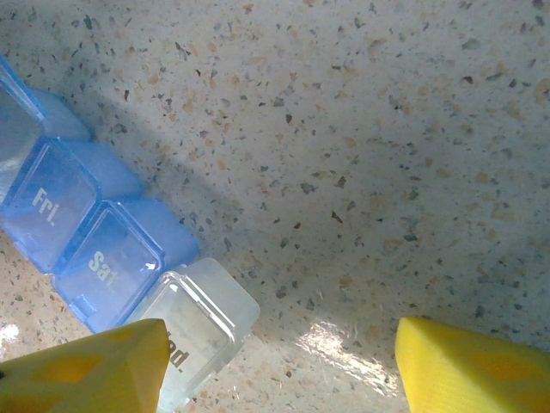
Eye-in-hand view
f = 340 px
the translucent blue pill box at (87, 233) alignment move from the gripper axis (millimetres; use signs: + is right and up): -58, 21
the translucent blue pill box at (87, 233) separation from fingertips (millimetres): 65
